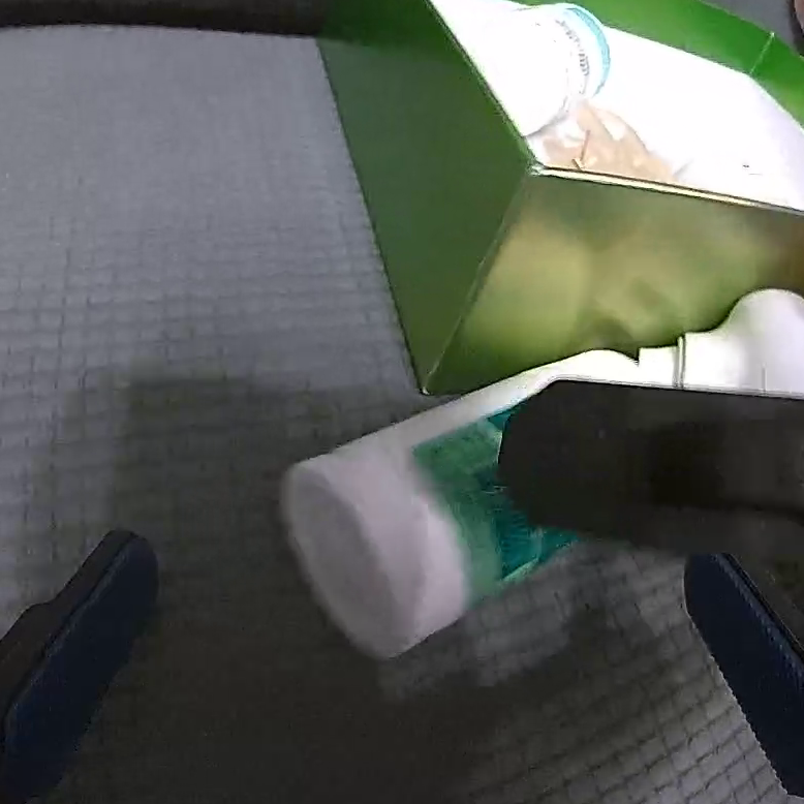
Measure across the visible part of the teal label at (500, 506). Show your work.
Physical span ≈ 2.9 cm
Endpoints: (466, 427), (528, 572)
Apparent span = √((528 − 466)² + (572 − 427)²) = 158 px
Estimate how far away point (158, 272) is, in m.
0.160
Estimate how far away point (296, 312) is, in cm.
16.7
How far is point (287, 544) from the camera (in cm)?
12.7
